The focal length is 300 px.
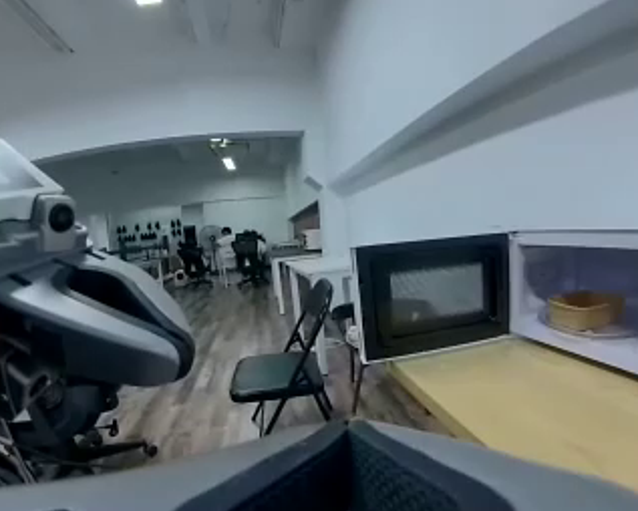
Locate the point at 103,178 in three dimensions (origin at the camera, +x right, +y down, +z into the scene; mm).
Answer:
(-3719, -1362, 4679)

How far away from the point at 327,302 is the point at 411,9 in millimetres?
1408

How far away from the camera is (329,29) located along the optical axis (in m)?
2.537

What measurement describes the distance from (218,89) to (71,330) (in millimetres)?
3679

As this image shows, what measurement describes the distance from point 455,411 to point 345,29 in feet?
8.757

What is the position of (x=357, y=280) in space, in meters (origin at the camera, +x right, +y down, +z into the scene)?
(0.074, 0.049, 0.588)

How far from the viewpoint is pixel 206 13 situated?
2579 mm

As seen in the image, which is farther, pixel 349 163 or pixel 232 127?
pixel 232 127

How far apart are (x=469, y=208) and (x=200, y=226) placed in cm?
470.1

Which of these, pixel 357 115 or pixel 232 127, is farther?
pixel 232 127

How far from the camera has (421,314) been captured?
61.4 centimetres

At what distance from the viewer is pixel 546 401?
0.367 m

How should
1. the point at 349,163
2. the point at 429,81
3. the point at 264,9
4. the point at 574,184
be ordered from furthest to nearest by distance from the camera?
the point at 264,9
the point at 349,163
the point at 429,81
the point at 574,184

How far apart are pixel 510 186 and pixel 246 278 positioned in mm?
4709

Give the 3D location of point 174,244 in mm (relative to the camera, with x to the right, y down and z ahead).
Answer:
(-2482, -206, 5007)

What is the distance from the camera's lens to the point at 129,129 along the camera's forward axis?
2.949 meters

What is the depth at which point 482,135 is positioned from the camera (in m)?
1.081

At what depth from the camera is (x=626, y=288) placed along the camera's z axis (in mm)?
523

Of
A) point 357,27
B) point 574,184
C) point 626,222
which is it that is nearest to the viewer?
point 626,222

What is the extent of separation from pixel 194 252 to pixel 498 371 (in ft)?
16.779

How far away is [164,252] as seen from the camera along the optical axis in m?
4.978

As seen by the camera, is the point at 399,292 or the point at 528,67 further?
the point at 528,67

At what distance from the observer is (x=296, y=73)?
3.268 meters
